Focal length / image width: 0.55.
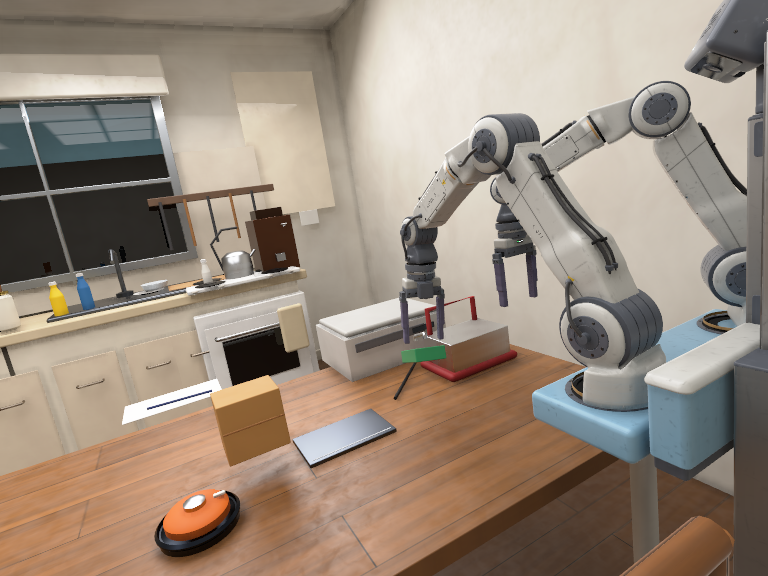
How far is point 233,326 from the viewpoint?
2.666m

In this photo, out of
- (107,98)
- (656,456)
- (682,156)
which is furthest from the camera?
(107,98)

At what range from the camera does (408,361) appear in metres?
1.035

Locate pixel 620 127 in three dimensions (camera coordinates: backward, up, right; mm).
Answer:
(-798, 295, 434)

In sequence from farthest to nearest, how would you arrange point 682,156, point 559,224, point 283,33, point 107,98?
point 283,33 → point 107,98 → point 682,156 → point 559,224

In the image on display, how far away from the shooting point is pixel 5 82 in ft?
8.512

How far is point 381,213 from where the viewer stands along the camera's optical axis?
359.8 cm

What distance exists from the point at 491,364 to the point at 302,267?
106.43 inches

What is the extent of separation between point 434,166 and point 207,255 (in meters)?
1.829

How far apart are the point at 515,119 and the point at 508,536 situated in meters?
1.539

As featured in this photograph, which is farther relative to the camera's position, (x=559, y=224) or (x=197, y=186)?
(x=197, y=186)

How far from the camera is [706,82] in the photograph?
4.646ft

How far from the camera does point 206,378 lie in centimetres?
268.9

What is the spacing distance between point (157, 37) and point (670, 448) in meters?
3.803

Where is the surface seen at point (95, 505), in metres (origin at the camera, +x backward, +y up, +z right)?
(-0.943, -0.472, -0.626)

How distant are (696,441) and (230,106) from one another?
3.631 m

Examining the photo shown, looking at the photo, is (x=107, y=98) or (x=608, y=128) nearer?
(x=608, y=128)

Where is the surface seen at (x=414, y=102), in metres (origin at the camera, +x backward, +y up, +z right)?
(-2.843, 1.213, 0.200)

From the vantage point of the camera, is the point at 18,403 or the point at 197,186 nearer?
the point at 18,403

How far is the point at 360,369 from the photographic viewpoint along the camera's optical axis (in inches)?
54.63

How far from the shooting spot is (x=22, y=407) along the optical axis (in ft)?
7.470

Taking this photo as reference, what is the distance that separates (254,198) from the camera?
11.265ft

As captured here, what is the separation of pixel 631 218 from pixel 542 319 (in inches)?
28.43
